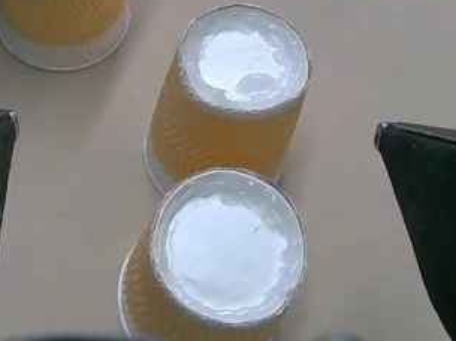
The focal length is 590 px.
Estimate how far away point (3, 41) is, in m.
0.32
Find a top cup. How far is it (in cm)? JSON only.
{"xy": [239, 75], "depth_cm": 23.2}
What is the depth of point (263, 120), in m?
0.23
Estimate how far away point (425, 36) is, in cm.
35.4
